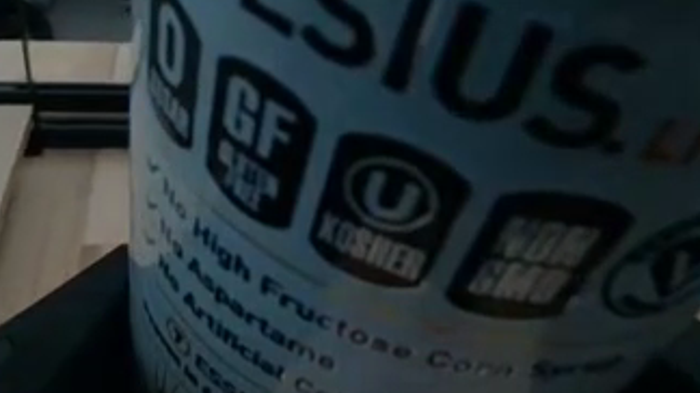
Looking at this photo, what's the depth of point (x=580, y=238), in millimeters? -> Maybe 53 mm.
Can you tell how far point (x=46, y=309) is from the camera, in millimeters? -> Roughly 77 mm.
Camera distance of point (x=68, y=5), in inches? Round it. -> About 103 in.
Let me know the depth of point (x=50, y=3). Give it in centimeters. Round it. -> Approximately 262 cm.
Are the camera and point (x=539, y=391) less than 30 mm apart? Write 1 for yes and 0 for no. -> 0
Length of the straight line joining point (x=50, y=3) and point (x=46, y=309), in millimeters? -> Around 2892 mm, point to point.
